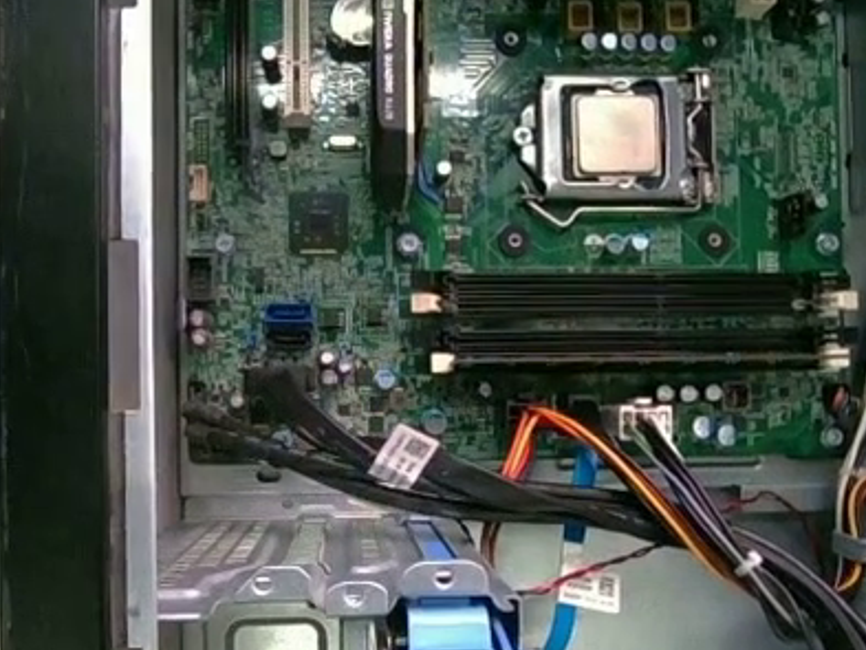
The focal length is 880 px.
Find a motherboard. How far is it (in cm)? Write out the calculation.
Pixel: (512, 102)
Edges: (186, 157), (840, 157)
Size in pixels = 840 − 186 = 654 px
Real size ≈ 24.3 cm
Distance from the camera = focal length × real size ÷ size in pixels = 880 × 24.3 ÷ 654 = 32.7 cm
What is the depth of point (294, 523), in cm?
29.9
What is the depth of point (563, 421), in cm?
28.4
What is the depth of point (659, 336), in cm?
31.3
